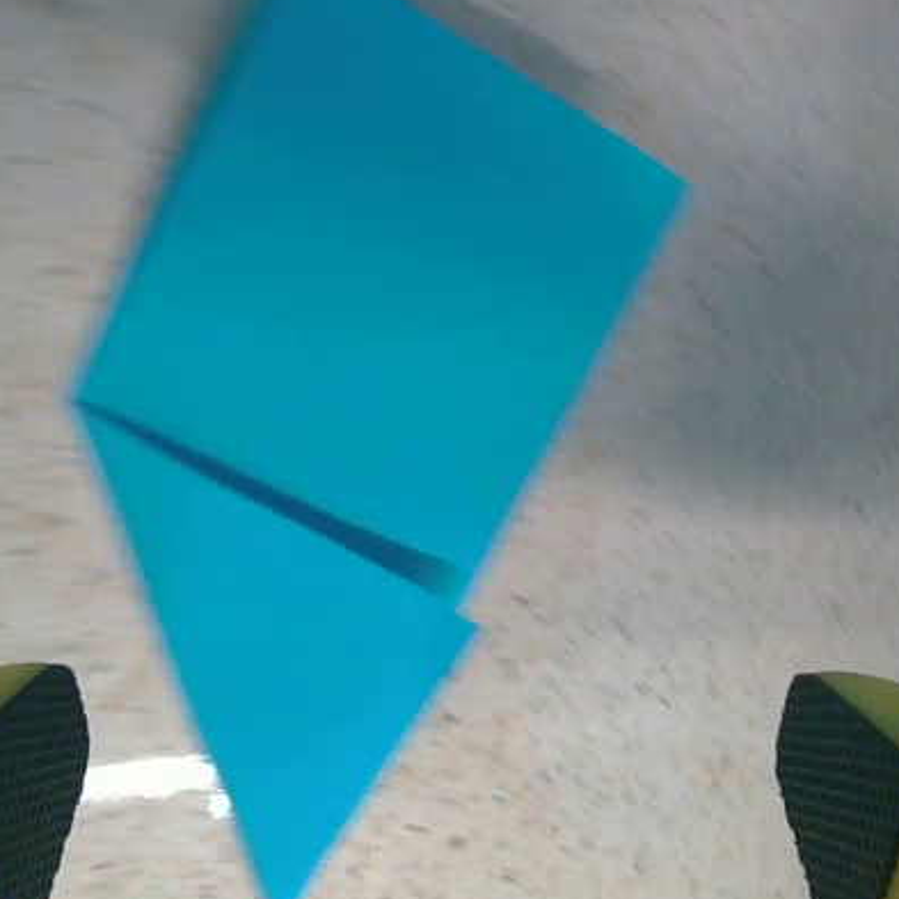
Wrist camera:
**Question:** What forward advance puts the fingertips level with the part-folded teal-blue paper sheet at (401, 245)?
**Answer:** About 4.0 in.

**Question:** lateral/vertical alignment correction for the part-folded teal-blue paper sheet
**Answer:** Just 0.3 in left and 0.7 in up.

